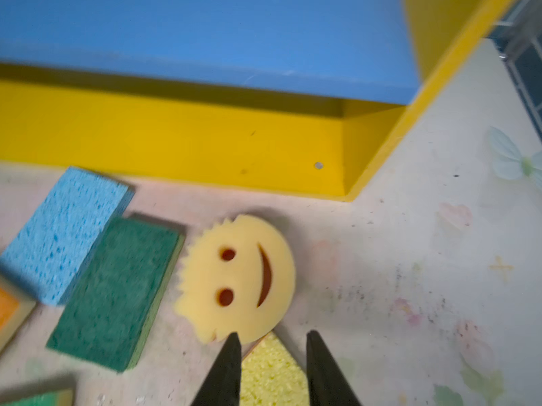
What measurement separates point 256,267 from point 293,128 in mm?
177

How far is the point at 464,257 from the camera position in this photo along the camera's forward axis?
0.828 ft

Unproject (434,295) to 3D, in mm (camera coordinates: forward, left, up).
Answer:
(234, -169, -90)

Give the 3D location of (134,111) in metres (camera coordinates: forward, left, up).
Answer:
(0.292, 0.172, 0.108)

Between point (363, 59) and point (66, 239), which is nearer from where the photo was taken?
point (363, 59)

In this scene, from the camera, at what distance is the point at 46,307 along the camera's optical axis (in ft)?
0.713

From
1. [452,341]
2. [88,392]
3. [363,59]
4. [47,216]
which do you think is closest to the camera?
[363,59]

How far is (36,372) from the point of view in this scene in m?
0.194

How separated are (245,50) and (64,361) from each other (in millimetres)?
285

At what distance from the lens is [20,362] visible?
19.7cm

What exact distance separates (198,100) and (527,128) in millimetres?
471

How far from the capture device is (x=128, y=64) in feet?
0.497

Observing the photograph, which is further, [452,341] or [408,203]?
[408,203]

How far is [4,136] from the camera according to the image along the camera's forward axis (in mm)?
272

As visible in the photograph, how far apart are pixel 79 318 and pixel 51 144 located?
199 millimetres

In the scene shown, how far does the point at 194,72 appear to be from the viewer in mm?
151

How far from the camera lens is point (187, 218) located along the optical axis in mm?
257
